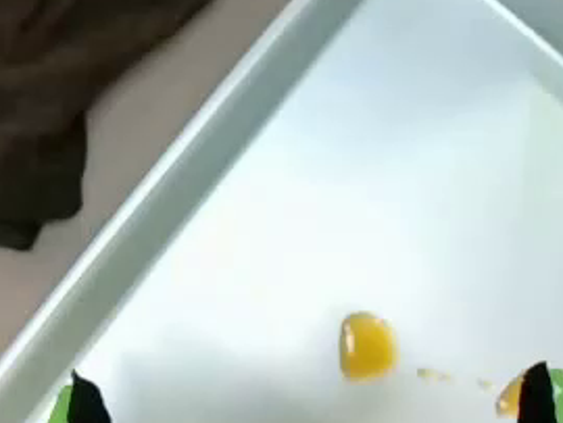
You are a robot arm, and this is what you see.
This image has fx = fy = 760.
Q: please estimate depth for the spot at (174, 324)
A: It's roughly 242mm from the lens.
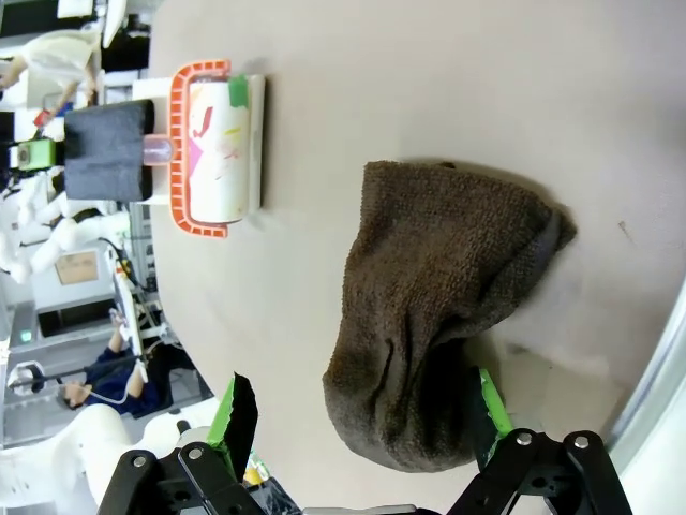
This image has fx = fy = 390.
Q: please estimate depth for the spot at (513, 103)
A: It's roughly 135mm from the lens.
